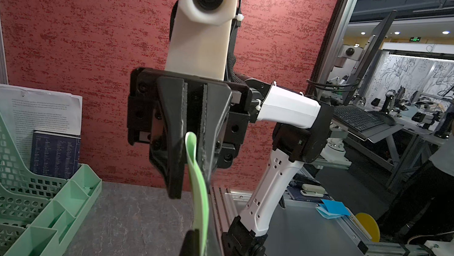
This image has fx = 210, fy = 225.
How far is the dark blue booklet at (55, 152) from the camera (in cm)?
63.0
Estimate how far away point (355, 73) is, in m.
0.606
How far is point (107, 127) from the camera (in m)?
0.730
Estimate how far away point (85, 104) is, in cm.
69.5
